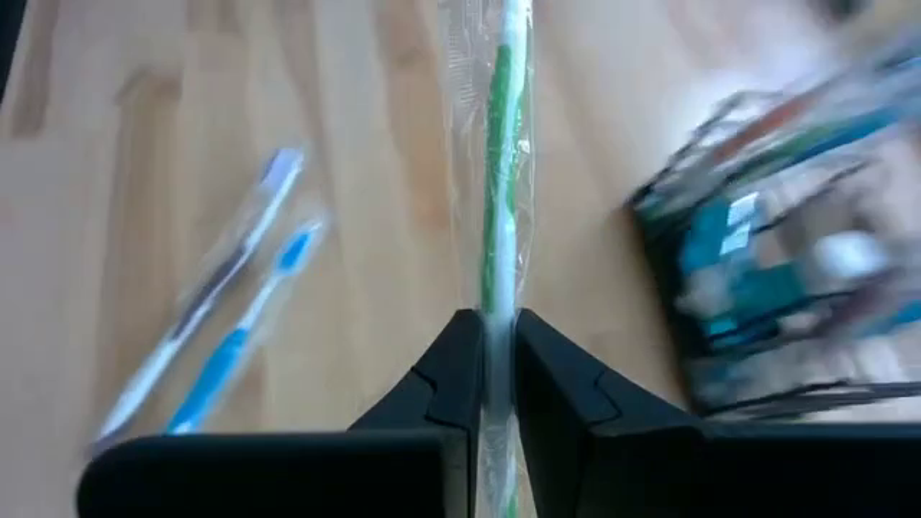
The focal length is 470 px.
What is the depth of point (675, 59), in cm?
40.9
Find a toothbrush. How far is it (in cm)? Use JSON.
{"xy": [285, 166], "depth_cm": 28.7}
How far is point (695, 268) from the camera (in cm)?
27.8
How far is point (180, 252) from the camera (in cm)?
25.4
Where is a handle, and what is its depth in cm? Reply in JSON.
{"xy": [225, 360], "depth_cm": 23.3}
